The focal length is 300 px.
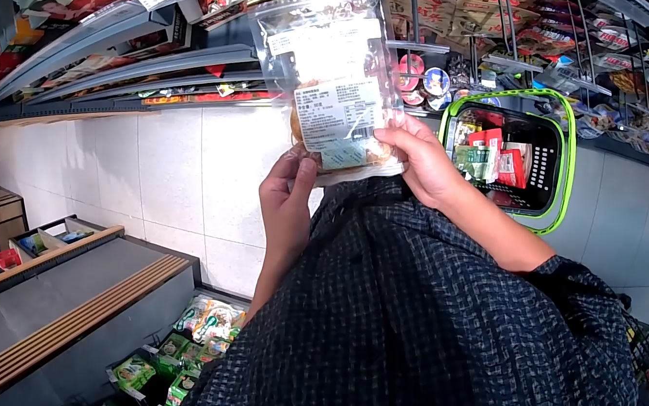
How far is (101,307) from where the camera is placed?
3.398 feet

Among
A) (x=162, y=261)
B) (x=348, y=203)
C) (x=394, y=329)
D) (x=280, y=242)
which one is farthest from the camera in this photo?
(x=162, y=261)

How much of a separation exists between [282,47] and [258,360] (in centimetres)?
32.8

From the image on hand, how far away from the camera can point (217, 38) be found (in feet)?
1.536

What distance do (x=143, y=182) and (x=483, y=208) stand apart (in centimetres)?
213.9

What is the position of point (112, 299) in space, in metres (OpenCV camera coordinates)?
(-1.010, 0.484, 1.121)

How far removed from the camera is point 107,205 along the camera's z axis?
206.2cm

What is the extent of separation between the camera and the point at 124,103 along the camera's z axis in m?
1.371

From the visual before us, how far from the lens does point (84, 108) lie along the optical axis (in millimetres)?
1101

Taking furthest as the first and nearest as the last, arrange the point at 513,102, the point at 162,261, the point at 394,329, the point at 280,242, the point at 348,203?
the point at 162,261 → the point at 513,102 → the point at 348,203 → the point at 280,242 → the point at 394,329

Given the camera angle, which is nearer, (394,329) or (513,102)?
(394,329)

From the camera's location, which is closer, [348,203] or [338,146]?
[338,146]

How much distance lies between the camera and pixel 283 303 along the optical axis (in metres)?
0.311

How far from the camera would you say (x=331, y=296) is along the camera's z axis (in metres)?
0.301

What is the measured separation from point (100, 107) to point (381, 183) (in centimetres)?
156.7

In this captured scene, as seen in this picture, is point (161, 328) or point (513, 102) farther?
point (161, 328)

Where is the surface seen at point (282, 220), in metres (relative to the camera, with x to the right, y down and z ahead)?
(-0.048, 0.020, 0.345)

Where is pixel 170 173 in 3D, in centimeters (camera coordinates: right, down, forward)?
(-101.6, -19.1, 178.3)

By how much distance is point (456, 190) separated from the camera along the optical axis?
1.033ft

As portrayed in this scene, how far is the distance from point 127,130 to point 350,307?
7.238 ft

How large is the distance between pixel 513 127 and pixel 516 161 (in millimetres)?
204

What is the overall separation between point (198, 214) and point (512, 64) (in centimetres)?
186.3

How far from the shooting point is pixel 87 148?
1933 millimetres
